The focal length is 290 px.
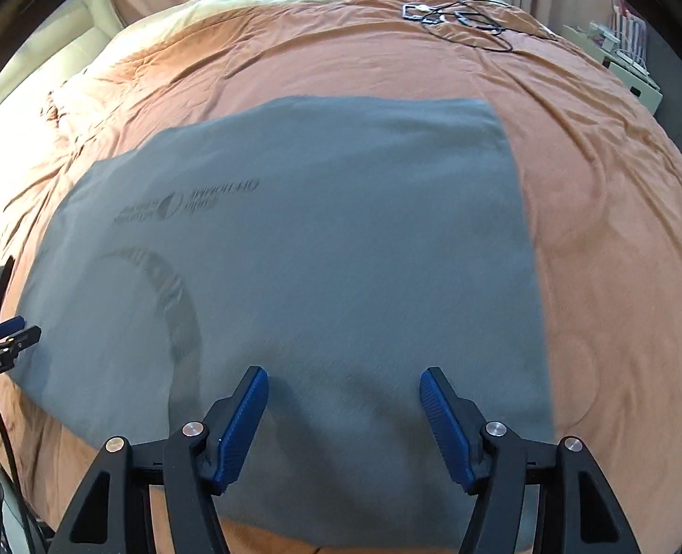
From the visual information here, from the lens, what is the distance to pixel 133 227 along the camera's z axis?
206mm

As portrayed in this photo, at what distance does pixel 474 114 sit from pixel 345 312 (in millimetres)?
204

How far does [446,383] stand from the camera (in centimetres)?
9.8

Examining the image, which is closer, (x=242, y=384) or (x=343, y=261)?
(x=242, y=384)

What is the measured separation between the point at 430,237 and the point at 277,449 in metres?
0.130

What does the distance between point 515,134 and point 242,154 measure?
0.748 feet

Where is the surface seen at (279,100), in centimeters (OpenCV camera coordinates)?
(-6.2, -17.7, 25.3)

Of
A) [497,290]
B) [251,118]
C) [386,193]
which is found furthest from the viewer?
[251,118]

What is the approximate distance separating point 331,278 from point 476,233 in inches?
3.27

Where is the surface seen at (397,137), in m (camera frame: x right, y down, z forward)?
(0.040, -0.103, 0.198)

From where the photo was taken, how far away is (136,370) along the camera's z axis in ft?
0.469

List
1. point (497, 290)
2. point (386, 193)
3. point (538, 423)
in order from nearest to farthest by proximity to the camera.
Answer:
1. point (538, 423)
2. point (497, 290)
3. point (386, 193)

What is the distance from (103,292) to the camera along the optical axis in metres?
0.179

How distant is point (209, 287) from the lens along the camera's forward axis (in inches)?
6.31

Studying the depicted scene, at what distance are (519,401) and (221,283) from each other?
0.543 feet

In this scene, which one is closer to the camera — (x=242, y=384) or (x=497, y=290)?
(x=242, y=384)

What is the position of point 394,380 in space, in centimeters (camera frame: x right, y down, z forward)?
(2.3, 4.4, 12.0)

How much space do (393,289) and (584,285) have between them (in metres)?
0.116

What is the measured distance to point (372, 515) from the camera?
0.309 feet

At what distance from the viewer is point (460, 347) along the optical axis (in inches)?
4.84

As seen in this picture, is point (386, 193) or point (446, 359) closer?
point (446, 359)

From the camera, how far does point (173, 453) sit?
2.32 inches

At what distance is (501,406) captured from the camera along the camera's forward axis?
0.107 metres
